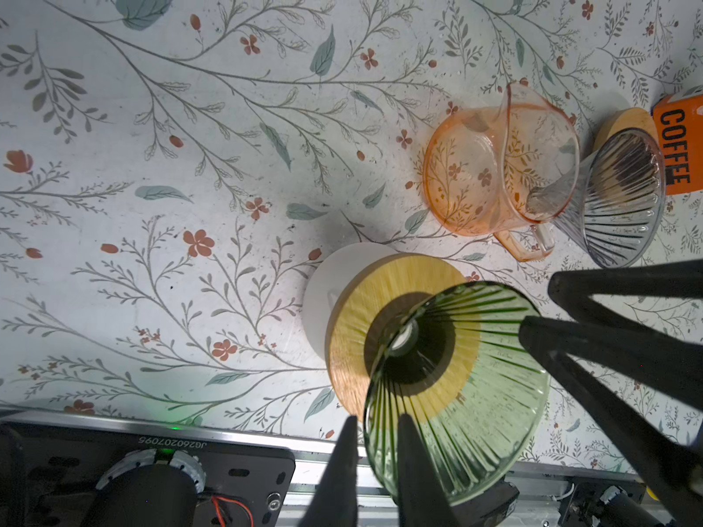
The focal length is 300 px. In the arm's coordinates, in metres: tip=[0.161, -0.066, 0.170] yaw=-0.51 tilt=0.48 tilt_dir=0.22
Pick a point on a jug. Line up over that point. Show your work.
Jug: at (501, 156)
Spot straight below the gripper: (327, 348)
Error right in the image ≈ 0.115 m
Error up in the image ≈ 0.099 m
Image right, in the arm's axes = (cos(yaw), sin(yaw)) = (cos(-0.51), sin(-0.51)) = (0.873, -0.488)
Image up, in the arm's axes = (-sin(yaw), cos(yaw)) = (0.488, 0.873)
Move = error right * image right + error up * image up = 0.115 * (0.873, -0.488) + 0.099 * (0.488, 0.873) = (0.149, 0.030) m
Target = tip + move = (0.161, -0.066) + (0.149, 0.030) = (0.310, -0.036) m
Length of the move = sqrt(0.149^2 + 0.030^2) = 0.152 m
Lined up already (within 0.02 m)? 0.152 >= 0.02, so no
